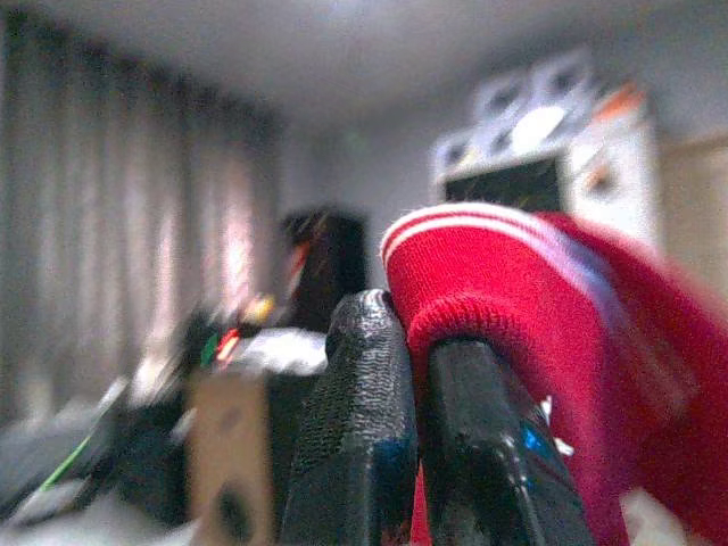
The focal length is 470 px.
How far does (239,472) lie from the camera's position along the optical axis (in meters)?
0.845

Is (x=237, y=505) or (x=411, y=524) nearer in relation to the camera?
(x=411, y=524)

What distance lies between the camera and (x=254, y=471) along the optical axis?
83.0 centimetres

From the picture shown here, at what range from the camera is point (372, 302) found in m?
0.082

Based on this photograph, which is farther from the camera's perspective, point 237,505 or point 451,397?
point 237,505

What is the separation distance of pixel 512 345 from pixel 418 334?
0.014m

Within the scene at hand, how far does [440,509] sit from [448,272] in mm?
38

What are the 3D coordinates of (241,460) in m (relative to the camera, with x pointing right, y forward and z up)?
(-0.229, 0.846, -0.342)

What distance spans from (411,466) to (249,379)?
2.769 feet

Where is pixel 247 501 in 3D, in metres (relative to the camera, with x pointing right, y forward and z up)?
(-0.215, 0.832, -0.411)

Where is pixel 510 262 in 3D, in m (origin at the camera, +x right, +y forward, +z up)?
(0.027, 0.086, 0.002)

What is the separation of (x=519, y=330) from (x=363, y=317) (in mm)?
25

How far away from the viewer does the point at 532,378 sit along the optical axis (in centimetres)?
7.2

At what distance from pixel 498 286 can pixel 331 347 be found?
1.21 inches

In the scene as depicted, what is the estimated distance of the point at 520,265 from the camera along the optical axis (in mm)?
86

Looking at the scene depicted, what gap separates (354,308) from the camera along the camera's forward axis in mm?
80

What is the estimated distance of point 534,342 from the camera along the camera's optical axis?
0.072 meters

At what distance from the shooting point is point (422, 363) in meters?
0.071

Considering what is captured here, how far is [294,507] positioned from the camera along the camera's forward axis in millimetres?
57
